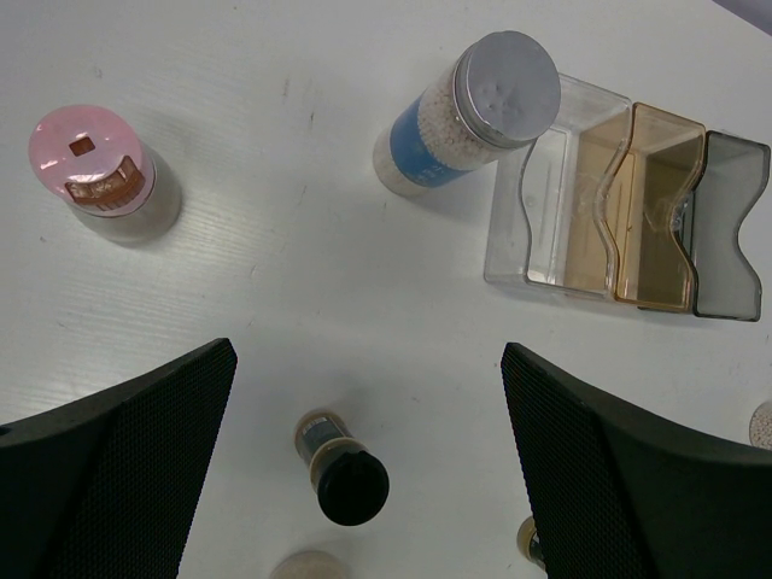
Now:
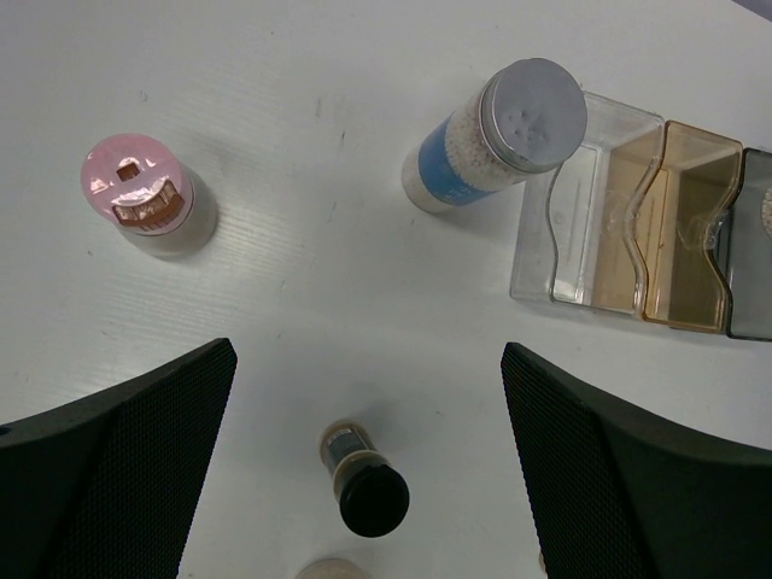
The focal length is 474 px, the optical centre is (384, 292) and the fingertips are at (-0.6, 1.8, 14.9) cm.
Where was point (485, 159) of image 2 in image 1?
[459, 137]
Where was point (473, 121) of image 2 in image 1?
[446, 97]
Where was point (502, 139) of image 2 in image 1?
[476, 113]
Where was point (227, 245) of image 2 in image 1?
[192, 230]
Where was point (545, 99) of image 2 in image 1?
[519, 72]
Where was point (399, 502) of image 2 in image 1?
[379, 488]
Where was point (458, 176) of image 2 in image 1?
[432, 155]
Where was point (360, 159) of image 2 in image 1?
[329, 141]
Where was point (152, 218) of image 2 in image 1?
[110, 197]
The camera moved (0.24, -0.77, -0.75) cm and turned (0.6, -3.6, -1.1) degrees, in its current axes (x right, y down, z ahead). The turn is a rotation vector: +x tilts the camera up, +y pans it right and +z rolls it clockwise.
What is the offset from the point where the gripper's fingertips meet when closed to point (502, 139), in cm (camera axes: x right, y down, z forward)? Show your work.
In image 1: (476, 113)
Lens distortion: small
Without the rotation = (476, 113) rotated by (-0.6, 3.6, 1.1) degrees = (510, 118)
Parallax in y = 118 - 139 = -21 px
Pixels from centre = 118 - 292 = -174 px
Depth = (focal length · move down - pixels from centre · move ahead) / parallax = (474 · (-0.77) - (-174) · (-0.75)) / (-21) = (-364.98 - 130.5) / (-21) = -495.48 / (-21) = 23.6 cm
Right of the camera = (x - centre x) · depth / focal length = (502 - 384) · 23.6 / 474 = 5.9 cm
Down from the camera = (y - centre y) · depth / focal length = (139 - 292) · 23.6 / 474 = -7.6 cm
From the fingertips = (right, down, depth) - fingertips = (5.9, -7.6, 23.6) - (-0.6, 1.8, 14.9) = (6.5, -9.4, 8.7) cm
If I closed now, would that point be between the fingertips? no
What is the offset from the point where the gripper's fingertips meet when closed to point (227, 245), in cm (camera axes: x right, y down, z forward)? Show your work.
In image 1: (192, 230)
Lens distortion: small
Without the rotation = (192, 230) rotated by (-0.6, 3.6, 1.1) degrees = (227, 233)
Parallax in y = 233 - 245 = -12 px
Pixels from centre = 233 - 292 = -59 px
Depth = (focal length · move down - pixels from centre · move ahead) / parallax = (474 · (-0.77) - (-59) · (-0.75)) / (-12) = (-364.98 - 44.25) / (-12) = -409.23 / (-12) = 34.1 cm
Right of the camera = (x - centre x) · depth / focal length = (227 - 384) · 34.1 / 474 = -11.3 cm
Down from the camera = (y - centre y) · depth / focal length = (245 - 292) · 34.1 / 474 = -3.4 cm
From the fingertips = (right, down, depth) - fingertips = (-11.3, -3.4, 34.1) - (-0.6, 1.8, 14.9) = (-10.7, -5.2, 19.2) cm
If I closed now, would that point be between the fingertips? no
